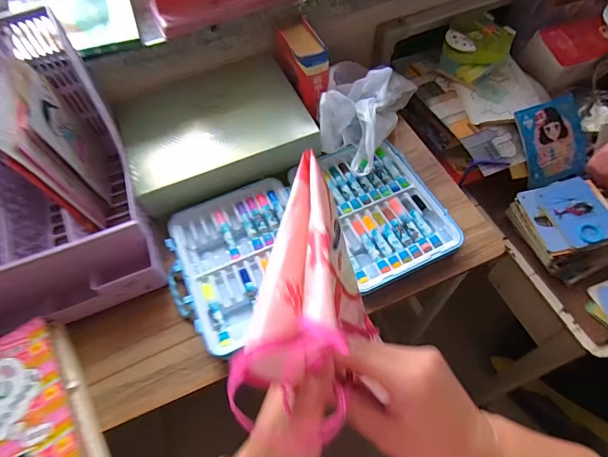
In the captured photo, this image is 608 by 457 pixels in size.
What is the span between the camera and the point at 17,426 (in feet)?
1.411

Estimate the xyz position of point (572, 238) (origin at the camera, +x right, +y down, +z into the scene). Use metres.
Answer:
(0.454, 0.017, 0.649)

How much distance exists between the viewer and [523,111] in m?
0.730

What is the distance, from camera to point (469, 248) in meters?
0.590

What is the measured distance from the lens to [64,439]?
0.423 meters

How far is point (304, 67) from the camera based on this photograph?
62.1cm

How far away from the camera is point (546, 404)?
3.236 feet

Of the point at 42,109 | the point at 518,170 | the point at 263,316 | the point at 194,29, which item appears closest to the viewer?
the point at 263,316

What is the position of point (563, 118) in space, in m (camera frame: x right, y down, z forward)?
(0.512, -0.215, 0.757)

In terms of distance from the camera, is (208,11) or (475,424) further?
(208,11)

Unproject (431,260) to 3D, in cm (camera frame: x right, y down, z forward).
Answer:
(18.2, 4.5, 55.0)

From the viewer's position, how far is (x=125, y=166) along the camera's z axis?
1.858 feet

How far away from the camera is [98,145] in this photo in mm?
671

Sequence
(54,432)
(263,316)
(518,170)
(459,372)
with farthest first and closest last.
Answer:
(459,372) > (518,170) > (54,432) > (263,316)

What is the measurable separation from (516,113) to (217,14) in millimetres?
566

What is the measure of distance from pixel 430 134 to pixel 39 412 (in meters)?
0.792

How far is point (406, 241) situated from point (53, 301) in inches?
20.08

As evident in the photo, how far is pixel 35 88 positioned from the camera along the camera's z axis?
0.534 meters

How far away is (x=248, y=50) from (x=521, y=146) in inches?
20.80

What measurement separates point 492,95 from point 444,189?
0.886ft

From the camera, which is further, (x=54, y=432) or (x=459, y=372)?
(x=459, y=372)

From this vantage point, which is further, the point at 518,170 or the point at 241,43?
the point at 518,170

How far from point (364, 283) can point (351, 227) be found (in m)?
0.091
